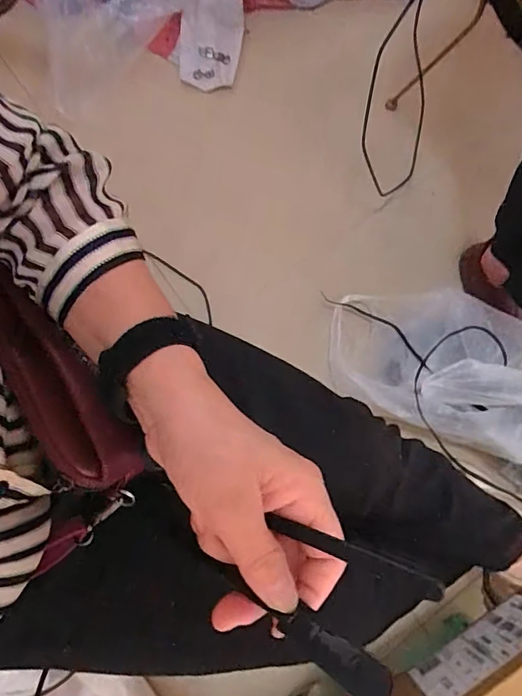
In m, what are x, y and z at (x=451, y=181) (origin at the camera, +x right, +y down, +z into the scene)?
(0.418, -0.366, 1.095)

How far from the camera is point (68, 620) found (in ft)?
1.329

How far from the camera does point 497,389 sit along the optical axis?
69.7 centimetres

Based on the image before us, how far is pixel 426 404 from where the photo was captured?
739 millimetres

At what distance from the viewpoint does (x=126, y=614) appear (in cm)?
41.9

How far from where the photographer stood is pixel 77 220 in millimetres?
273

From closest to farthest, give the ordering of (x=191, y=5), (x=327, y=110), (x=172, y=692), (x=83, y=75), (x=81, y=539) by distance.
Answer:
1. (x=81, y=539)
2. (x=172, y=692)
3. (x=191, y=5)
4. (x=83, y=75)
5. (x=327, y=110)

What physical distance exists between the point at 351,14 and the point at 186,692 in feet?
3.858

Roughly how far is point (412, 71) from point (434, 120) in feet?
0.513

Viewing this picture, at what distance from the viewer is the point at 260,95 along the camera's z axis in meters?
1.123

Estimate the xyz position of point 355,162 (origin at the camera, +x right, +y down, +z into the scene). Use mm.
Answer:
(220, -437, 1163)

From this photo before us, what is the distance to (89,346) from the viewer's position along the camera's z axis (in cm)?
29.3

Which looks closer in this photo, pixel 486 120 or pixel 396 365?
pixel 396 365

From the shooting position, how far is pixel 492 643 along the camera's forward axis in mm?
479

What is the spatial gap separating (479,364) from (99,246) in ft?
1.962

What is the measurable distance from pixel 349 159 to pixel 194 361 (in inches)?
41.30

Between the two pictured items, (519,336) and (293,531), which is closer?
(293,531)

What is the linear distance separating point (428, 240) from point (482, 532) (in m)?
0.783

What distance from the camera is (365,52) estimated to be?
96.9 centimetres

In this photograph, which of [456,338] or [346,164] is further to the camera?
[346,164]

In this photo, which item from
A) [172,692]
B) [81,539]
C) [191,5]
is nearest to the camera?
[81,539]

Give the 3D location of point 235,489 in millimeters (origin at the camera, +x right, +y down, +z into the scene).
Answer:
(-12, 65, 218)

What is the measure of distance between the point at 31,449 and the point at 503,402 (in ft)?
2.111
